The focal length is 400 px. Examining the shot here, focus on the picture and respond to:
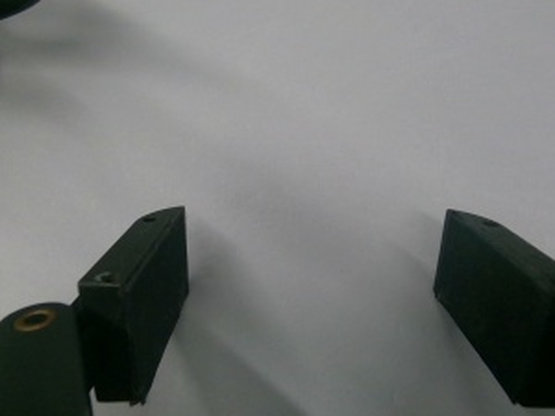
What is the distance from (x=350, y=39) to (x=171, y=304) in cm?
12.4

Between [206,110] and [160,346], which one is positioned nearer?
[160,346]

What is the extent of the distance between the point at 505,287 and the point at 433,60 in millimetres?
108

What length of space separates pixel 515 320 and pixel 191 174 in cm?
9.0

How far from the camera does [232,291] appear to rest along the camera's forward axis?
10.4 cm

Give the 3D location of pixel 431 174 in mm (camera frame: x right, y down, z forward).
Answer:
(48, -10, 124)

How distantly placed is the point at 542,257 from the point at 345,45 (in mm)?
111

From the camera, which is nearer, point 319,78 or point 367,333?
point 367,333

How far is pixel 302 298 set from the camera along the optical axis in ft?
0.34

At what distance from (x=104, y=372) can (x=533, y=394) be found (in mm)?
69

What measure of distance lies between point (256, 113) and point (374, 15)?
0.237ft

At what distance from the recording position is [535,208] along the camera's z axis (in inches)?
4.67

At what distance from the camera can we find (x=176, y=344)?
0.10 m

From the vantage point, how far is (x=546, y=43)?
15.7cm

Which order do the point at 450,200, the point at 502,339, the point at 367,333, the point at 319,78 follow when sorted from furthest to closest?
1. the point at 319,78
2. the point at 450,200
3. the point at 367,333
4. the point at 502,339

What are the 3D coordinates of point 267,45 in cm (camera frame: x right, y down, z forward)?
(-0.4, -6.2, 15.3)

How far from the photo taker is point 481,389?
0.306 ft

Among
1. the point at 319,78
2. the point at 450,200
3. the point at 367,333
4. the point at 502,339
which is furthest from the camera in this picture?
the point at 319,78

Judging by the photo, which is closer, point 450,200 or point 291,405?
point 291,405

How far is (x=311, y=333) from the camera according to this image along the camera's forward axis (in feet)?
0.32

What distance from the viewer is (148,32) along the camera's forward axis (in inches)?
6.11

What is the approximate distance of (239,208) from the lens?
117 mm

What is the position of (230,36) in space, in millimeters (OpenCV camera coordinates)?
(-18, -67, 155)
